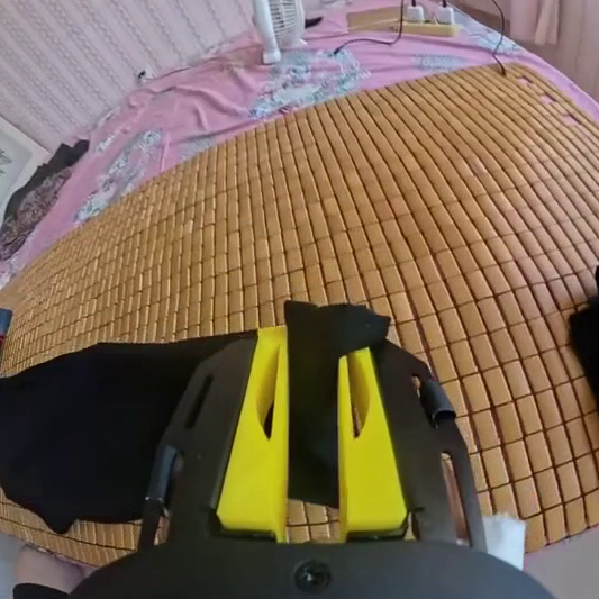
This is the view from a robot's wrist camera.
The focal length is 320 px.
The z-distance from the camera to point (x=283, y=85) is 750 millimeters.
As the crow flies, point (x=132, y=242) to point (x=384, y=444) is 705 millimeters.
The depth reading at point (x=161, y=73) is 1337 millimeters.
